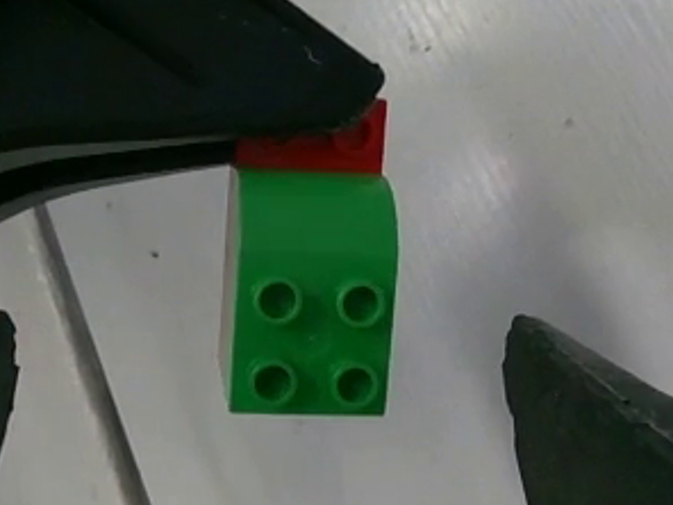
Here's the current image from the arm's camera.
Q1. After turning the picture upside down, would the red lego at (353, 148) end up nearer the bottom edge than the green brick at (312, 237)? Answer in JSON.
A1. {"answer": "yes"}

Q2. Suppose the wrist-camera picture is spun 180 degrees. Of the red lego at (353, 148) or the green brick at (312, 237), which ends up closer to the image's top? Answer in JSON.
A2. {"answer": "the green brick"}

